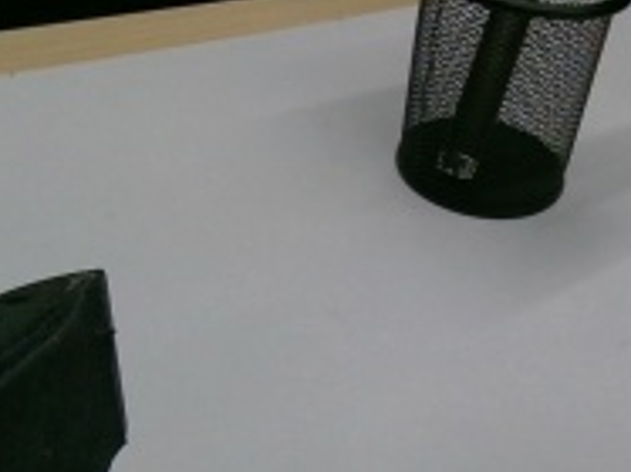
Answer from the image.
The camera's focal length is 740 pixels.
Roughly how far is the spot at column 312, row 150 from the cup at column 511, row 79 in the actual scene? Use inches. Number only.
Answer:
4.4
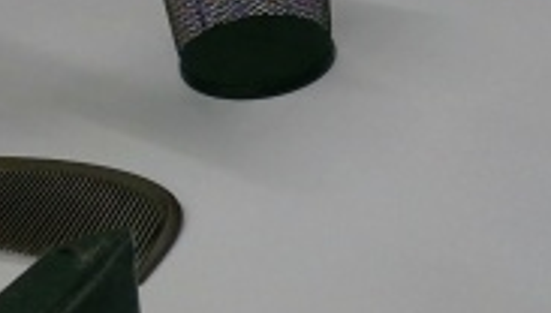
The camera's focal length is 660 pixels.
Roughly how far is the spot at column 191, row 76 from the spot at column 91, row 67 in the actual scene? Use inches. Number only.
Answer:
2.8
